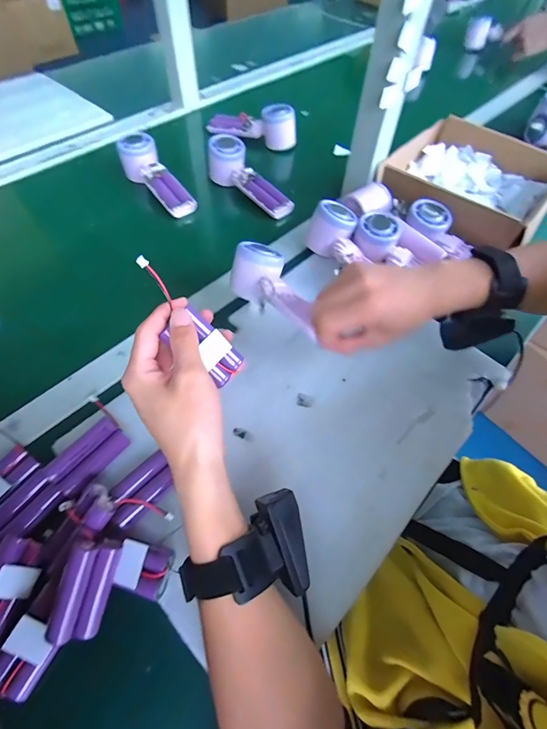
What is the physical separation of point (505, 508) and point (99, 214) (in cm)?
89.1

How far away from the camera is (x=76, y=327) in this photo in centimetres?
82.5

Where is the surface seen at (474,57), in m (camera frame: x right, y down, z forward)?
(0.536, -0.817, 0.956)

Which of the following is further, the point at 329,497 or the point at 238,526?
the point at 329,497

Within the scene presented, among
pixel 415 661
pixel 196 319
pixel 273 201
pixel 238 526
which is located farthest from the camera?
pixel 273 201

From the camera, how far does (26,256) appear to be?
0.740 m

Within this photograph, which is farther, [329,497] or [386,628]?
[386,628]

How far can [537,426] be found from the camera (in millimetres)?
1065

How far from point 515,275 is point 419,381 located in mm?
134

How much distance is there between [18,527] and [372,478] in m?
0.302

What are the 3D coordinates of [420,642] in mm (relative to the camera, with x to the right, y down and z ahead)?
(155, 294, 379)

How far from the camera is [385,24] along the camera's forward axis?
0.383 m

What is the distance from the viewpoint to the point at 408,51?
15.91 inches

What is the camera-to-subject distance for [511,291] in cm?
33.1

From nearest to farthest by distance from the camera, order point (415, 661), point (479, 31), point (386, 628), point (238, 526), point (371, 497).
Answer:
point (238, 526) < point (371, 497) < point (415, 661) < point (386, 628) < point (479, 31)

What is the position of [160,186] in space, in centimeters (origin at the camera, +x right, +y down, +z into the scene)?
(-17.1, -27.1, 54.4)

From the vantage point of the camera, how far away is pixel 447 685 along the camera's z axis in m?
0.343

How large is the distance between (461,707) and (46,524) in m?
0.413

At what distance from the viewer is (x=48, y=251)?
75.7 cm

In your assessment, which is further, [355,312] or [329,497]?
[329,497]

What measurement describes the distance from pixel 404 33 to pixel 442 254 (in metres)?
0.241

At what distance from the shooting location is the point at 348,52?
83.0 cm

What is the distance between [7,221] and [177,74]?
431 mm
